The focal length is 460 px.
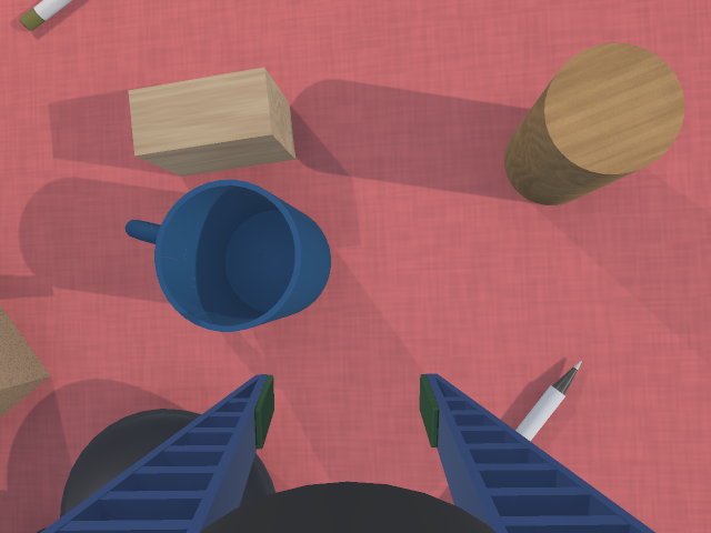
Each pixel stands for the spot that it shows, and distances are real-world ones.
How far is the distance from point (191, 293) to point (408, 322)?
0.135 metres

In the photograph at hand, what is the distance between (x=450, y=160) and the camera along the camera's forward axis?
11.86 inches

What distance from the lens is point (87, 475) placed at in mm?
289

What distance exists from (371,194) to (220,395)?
0.170 metres

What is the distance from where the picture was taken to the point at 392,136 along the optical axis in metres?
0.306

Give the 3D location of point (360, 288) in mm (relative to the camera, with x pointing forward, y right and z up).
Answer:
(306, 3, -14)

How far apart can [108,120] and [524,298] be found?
311 millimetres

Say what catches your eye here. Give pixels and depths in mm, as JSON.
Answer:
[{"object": "cylinder", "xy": [596, 123], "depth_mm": 207}, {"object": "mug", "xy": [237, 255], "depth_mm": 312}, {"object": "block", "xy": [212, 123], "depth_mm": 262}]

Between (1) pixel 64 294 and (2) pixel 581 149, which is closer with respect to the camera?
(2) pixel 581 149

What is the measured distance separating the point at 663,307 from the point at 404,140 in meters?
0.191

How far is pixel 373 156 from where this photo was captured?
30.7 centimetres

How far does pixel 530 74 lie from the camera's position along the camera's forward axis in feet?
0.974

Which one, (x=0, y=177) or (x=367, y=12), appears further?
(x=0, y=177)

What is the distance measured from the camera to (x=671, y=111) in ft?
0.667

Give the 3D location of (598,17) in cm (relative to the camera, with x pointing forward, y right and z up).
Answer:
(29.3, 15.3, 15.8)

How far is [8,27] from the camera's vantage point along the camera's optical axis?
0.340 metres

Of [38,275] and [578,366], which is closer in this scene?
[578,366]

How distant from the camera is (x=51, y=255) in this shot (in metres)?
0.332
